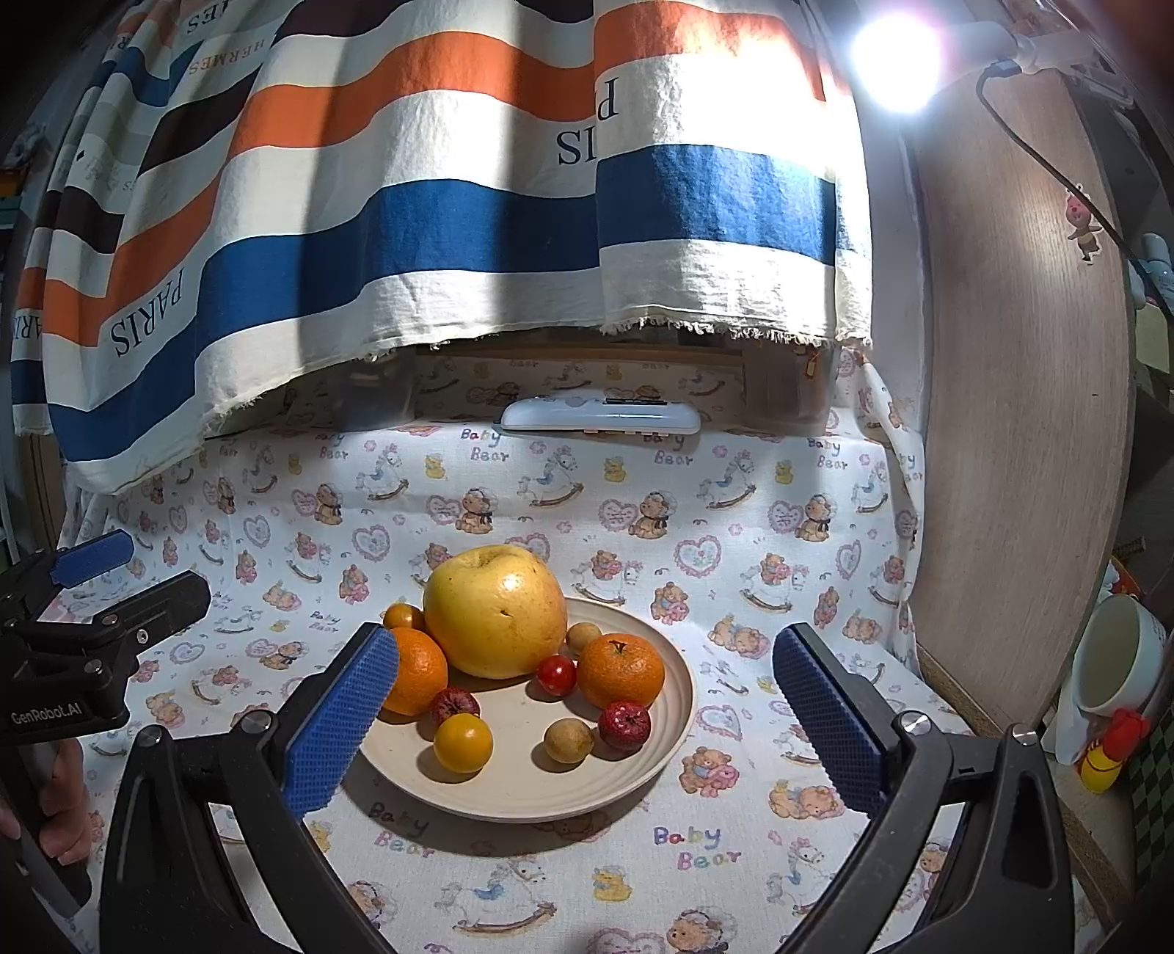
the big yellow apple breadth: 3 in
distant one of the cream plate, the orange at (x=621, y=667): the orange
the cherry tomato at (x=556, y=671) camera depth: 10 in
